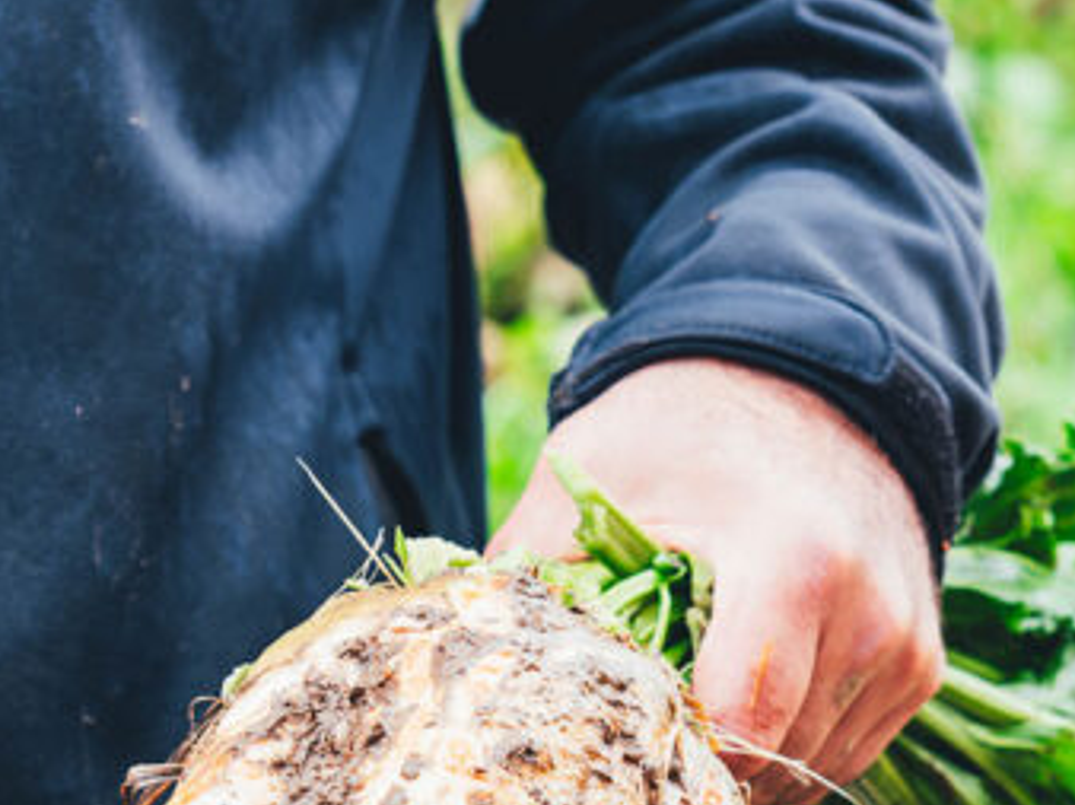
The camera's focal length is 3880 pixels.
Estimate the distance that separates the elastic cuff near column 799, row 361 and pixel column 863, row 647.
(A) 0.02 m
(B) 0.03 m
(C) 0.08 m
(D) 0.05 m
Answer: C
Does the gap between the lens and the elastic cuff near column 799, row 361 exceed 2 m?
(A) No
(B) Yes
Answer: A
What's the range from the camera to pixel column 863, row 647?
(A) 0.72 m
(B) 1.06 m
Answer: B
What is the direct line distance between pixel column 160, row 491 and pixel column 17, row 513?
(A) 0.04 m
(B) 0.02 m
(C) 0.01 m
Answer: A
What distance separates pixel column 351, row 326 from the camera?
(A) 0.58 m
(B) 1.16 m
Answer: B
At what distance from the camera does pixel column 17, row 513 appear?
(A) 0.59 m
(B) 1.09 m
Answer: B
